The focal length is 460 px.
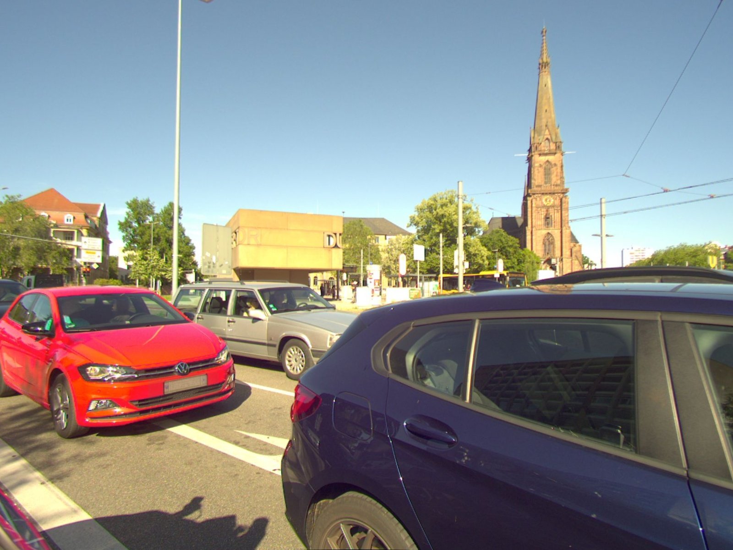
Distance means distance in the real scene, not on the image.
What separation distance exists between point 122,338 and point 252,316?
135 inches

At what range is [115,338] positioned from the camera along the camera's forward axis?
456cm

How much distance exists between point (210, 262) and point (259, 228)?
2392 centimetres

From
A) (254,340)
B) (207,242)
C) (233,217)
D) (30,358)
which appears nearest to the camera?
(30,358)

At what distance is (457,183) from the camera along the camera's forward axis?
2590 cm

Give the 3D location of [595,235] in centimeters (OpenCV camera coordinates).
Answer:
(1495, -253, 3003)

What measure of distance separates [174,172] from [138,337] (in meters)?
13.0

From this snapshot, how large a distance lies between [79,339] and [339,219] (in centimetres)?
3684

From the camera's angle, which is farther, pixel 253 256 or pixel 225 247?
pixel 253 256

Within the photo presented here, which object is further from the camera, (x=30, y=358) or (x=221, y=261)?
(x=221, y=261)

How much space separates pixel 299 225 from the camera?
39.4 m

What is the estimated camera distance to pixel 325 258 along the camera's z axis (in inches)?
1581

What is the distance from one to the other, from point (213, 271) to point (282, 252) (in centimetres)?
2411

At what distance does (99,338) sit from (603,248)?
31595 millimetres

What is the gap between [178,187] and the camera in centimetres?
1626

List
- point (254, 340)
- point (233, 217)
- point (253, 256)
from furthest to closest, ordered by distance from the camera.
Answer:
1. point (233, 217)
2. point (253, 256)
3. point (254, 340)

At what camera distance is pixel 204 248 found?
572 inches

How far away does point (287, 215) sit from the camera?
39.0 meters

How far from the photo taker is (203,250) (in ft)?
47.5

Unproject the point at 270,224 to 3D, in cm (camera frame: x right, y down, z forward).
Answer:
(-803, -412, 3839)

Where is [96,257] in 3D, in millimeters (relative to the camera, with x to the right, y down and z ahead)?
(-26463, -1692, 44477)

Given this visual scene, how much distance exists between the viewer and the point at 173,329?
509 centimetres

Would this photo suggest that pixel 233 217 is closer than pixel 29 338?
No
